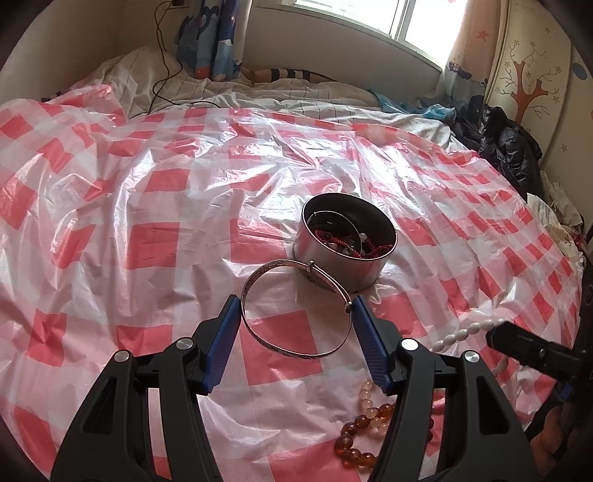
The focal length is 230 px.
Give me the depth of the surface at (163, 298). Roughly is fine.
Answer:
about 17 cm
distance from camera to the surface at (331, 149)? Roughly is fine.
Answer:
about 45 cm
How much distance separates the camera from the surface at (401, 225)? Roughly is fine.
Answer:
about 29 cm
